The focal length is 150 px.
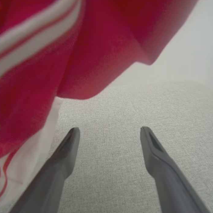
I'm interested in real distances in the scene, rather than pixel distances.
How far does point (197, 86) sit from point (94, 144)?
1.177 ft

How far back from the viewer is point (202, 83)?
0.871m

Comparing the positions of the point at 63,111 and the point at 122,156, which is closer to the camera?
the point at 122,156

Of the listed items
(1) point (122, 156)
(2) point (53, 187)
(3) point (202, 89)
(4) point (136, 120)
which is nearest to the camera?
(2) point (53, 187)

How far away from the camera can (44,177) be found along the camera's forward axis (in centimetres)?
6.5

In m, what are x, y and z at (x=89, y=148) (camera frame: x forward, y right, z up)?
(0.244, -0.027, -0.069)

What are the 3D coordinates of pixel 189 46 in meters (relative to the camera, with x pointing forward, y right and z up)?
(0.759, 0.423, 0.308)

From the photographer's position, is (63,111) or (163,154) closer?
(163,154)

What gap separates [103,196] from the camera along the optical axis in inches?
7.13

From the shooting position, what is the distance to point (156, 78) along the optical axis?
83.1cm

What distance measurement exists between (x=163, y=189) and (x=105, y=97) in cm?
33.7

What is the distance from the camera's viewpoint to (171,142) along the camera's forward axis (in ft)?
0.803

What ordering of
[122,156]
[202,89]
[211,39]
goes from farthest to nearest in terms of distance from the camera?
[211,39], [202,89], [122,156]

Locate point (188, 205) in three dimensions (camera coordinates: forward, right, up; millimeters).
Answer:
(56, 31, -38)

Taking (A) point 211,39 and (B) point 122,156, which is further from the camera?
(A) point 211,39

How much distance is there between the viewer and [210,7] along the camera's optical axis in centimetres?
66.8

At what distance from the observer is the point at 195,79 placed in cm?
85.6

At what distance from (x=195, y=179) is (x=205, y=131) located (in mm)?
105

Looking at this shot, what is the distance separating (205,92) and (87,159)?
0.354 meters

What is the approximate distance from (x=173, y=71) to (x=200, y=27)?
0.774ft

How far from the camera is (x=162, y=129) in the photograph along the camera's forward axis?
27.3 cm

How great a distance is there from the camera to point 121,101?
371 mm

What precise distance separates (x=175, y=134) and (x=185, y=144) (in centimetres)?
2.5
